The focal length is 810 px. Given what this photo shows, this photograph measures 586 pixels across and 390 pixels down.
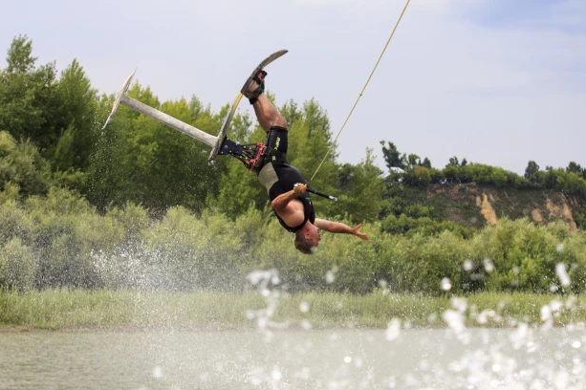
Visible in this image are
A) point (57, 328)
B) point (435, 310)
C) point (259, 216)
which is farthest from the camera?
point (259, 216)

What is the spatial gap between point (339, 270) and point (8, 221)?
448 inches

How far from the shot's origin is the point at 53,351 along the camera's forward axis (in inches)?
717

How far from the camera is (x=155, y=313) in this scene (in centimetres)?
2428

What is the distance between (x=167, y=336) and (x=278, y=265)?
8.12 metres

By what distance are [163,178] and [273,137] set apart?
32013mm

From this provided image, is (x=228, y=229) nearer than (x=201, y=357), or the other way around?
(x=201, y=357)

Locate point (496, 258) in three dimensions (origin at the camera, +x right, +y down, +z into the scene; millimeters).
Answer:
(7494, 2340, 29963)

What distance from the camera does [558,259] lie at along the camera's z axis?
1164 inches

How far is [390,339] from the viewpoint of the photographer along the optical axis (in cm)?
2273

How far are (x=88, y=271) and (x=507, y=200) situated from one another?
46.1 m

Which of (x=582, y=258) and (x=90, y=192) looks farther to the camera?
(x=90, y=192)

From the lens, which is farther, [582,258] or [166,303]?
[582,258]

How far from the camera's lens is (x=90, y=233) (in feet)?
92.5

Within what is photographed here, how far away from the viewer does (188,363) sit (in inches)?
693

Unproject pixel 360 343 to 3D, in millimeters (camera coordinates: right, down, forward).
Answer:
(1770, 3877, 21231)

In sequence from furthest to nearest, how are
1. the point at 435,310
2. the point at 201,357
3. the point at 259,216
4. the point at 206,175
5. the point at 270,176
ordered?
the point at 206,175 → the point at 259,216 → the point at 435,310 → the point at 201,357 → the point at 270,176

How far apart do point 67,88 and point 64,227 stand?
518 inches

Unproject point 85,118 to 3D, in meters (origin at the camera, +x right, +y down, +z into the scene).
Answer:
(-10.05, -3.73, 39.45)

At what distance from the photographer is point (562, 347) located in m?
20.9

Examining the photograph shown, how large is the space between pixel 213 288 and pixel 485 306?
9077mm

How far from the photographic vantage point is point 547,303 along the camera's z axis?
27587 mm

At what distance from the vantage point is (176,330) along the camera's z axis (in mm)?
22875
